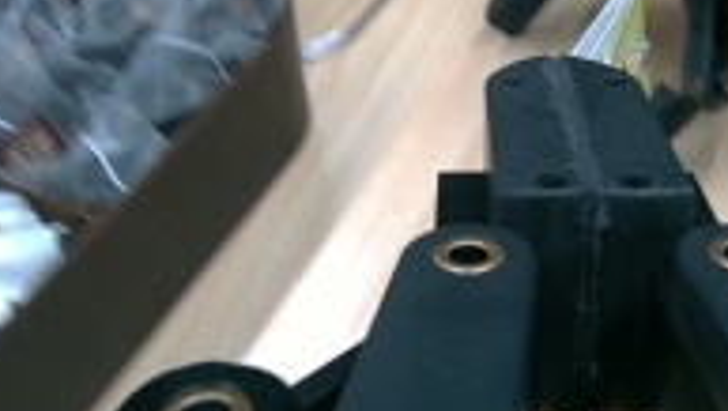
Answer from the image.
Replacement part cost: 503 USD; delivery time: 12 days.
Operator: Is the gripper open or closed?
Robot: The gripper appears to be closed.
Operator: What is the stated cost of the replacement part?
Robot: The stated cost of the replacement part is 503 USD.
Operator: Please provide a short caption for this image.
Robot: Black gripper beside a container of packets
Operator: Find the depth of the sachet at pixel (616,32).
Robot: In this image, the depth of the sachet at pixel (616,32) is roughly 183 mm.
Operator: Determine whether the spot at (409,341) is positioned at a distance of less than 30 mm from the camera. Yes or no?
Robot: no
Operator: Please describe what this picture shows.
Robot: The picture shows a black mechanical gripper above a light wood-grain surface, with a brown-sided container of greyish, translucent packets on the left.
